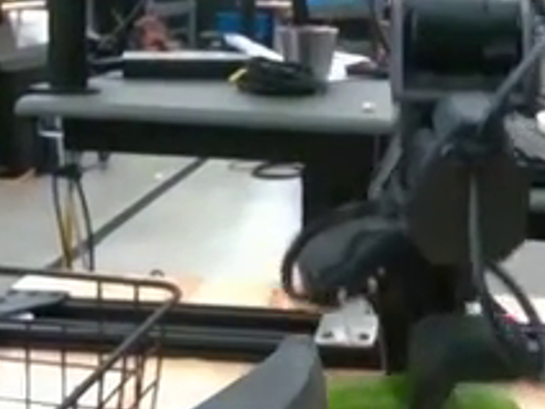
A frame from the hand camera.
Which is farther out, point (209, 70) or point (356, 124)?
point (209, 70)

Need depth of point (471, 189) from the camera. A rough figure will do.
16 inches

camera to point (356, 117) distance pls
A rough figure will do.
40 inches

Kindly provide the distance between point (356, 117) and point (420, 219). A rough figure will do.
25 inches

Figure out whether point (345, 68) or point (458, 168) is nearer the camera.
point (458, 168)

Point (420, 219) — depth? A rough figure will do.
16 inches

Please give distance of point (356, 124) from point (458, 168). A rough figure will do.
24 inches

